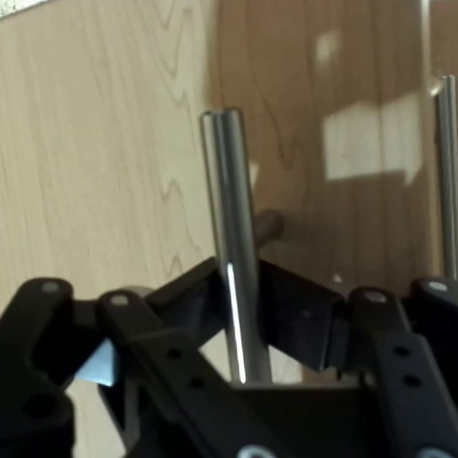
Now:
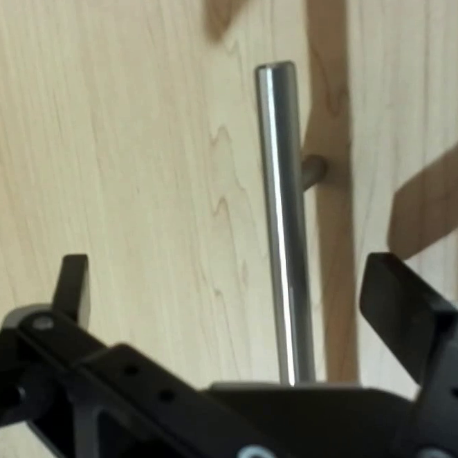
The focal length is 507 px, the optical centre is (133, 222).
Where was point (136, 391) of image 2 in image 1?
on the gripper
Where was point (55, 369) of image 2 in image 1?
on the gripper
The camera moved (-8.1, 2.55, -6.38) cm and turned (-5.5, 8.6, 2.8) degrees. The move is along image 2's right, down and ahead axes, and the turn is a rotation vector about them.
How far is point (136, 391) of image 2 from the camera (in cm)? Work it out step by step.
Match in image 1: it moves with the camera, so can't triangulate
Depth ≈ 8.6 cm
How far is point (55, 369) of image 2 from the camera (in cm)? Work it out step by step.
Match in image 1: it moves with the camera, so can't triangulate
Depth ≈ 10.0 cm
